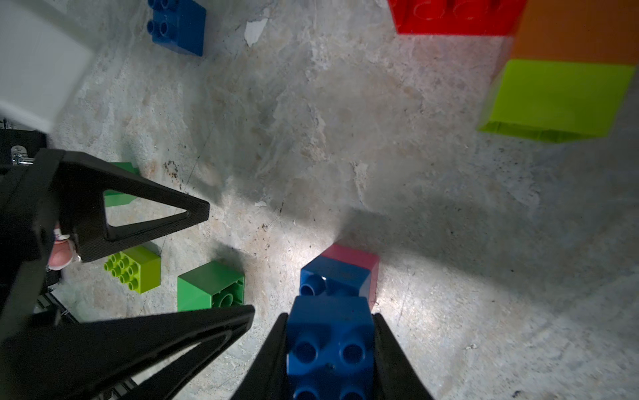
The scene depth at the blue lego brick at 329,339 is 8 centimetres.
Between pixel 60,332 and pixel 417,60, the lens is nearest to pixel 60,332.
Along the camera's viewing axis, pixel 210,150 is 19 centimetres out.
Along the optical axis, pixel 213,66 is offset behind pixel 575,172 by 8 centimetres.
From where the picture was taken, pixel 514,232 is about 11 centimetres away.
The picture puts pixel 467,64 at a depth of 11 centimetres.
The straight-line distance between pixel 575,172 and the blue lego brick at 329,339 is 12 centimetres.
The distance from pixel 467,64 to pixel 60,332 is 18 centimetres.
